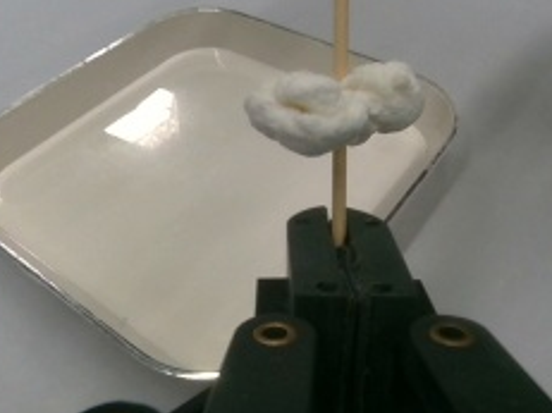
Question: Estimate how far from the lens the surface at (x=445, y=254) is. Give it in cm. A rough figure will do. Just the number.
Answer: 17

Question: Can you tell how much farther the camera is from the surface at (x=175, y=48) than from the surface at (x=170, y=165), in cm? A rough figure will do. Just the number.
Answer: 5

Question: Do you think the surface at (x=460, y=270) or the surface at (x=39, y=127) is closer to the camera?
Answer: surface at (x=460, y=270)

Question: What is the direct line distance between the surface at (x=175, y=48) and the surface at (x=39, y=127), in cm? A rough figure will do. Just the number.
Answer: 8

